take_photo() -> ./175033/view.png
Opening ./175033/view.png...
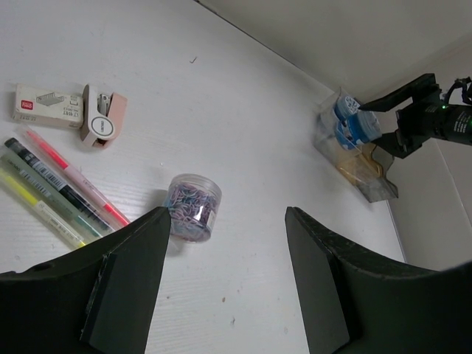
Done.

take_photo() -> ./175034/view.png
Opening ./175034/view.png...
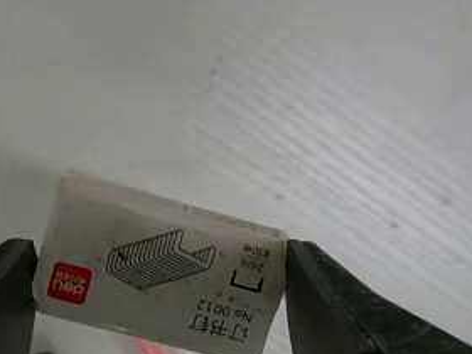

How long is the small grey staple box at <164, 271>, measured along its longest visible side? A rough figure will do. I'd say 52 millimetres.
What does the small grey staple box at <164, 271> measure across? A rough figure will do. It measures about 30 millimetres.
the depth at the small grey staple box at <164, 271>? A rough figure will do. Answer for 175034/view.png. Around 140 millimetres.
